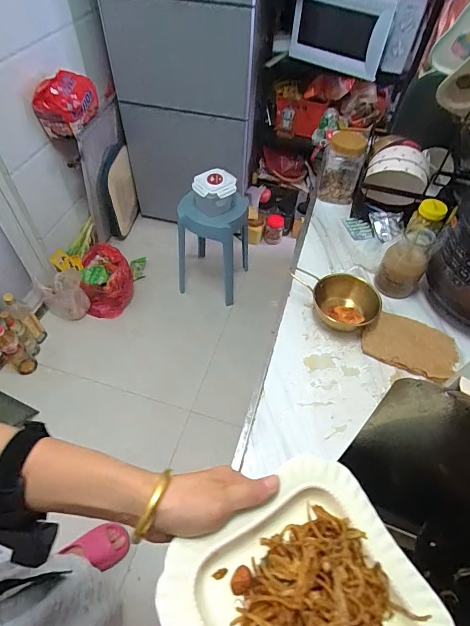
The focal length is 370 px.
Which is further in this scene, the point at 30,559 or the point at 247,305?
the point at 247,305

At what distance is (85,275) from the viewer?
5.396 ft

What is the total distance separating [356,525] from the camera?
1.131 ft

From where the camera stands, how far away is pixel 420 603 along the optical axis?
31.6cm

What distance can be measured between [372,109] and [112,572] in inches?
89.64

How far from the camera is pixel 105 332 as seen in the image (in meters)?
1.769

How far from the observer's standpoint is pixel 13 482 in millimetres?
298

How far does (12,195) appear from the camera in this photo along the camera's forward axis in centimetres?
137.7

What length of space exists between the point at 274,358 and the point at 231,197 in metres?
0.926

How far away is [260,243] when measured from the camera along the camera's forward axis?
6.997ft

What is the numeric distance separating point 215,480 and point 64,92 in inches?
58.14

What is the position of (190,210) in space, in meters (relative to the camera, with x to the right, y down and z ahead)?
(-0.183, -0.421, 1.521)

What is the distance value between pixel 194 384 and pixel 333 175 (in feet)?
3.936

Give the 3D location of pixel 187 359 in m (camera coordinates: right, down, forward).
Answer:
(-0.232, 0.229, 1.825)

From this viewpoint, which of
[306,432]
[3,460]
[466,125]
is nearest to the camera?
[3,460]

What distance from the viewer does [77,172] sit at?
1.597 m

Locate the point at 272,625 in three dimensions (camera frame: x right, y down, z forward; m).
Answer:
(0.028, 0.235, 0.278)

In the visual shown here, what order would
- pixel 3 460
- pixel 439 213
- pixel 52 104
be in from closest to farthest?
pixel 3 460
pixel 439 213
pixel 52 104

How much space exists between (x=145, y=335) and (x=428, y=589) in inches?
62.91

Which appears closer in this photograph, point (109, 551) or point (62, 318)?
point (109, 551)

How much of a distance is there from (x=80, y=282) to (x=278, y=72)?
137.8cm

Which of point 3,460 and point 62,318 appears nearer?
point 3,460

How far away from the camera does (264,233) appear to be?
83.08 inches
